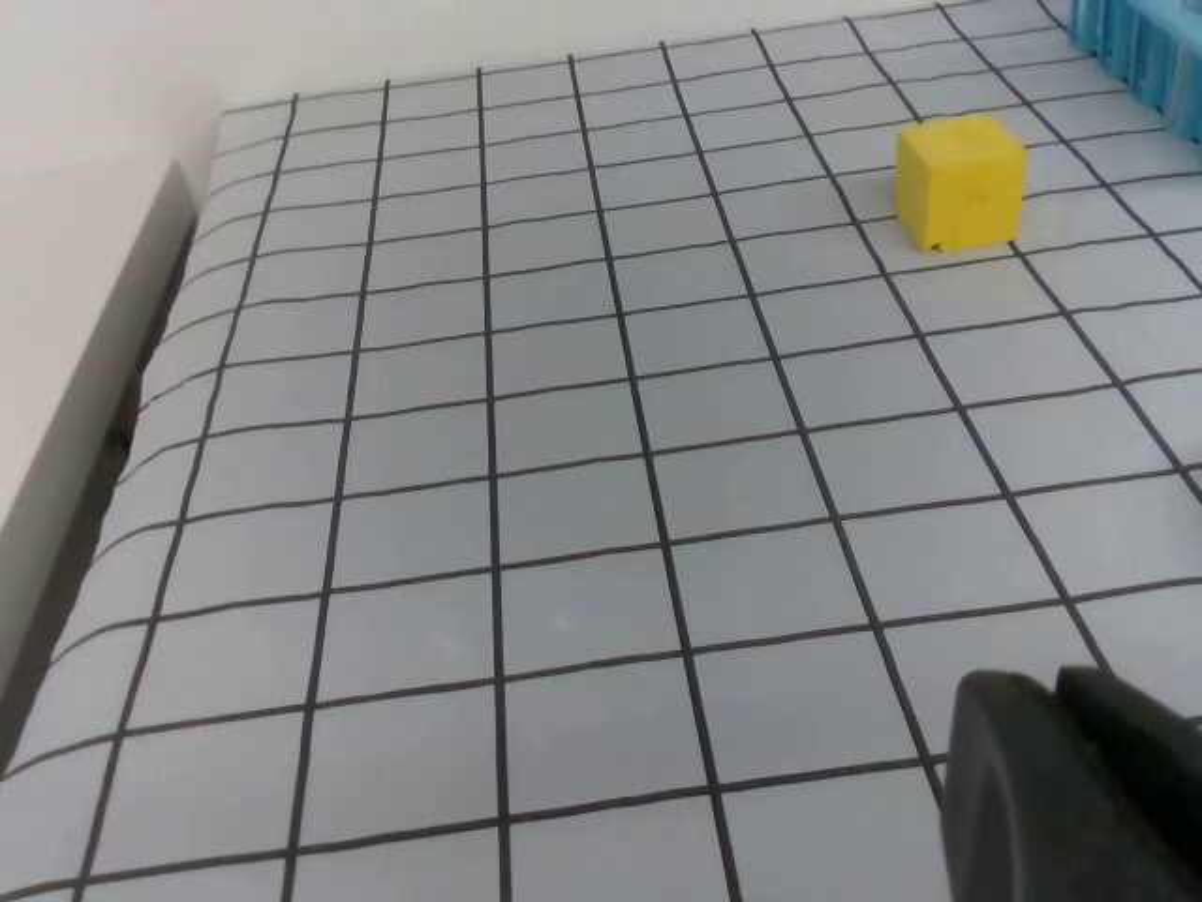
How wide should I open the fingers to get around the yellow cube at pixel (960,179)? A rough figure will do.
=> Probably around 50 mm.
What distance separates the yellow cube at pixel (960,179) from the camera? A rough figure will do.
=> I'd say 434 mm.
